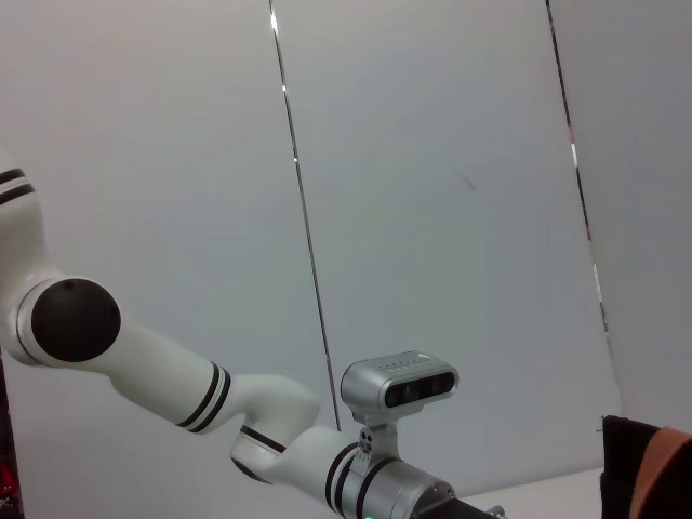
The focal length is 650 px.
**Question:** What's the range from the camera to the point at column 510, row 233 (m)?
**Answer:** About 0.944 metres

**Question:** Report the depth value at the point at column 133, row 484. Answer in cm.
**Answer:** About 84.4 centimetres

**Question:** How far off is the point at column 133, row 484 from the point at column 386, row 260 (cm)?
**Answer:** About 44.1 centimetres

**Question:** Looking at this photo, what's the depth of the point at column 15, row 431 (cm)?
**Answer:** About 82.2 centimetres

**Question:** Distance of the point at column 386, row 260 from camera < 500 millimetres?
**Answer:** No

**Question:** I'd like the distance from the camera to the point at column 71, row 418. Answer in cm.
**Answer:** About 83.4 centimetres

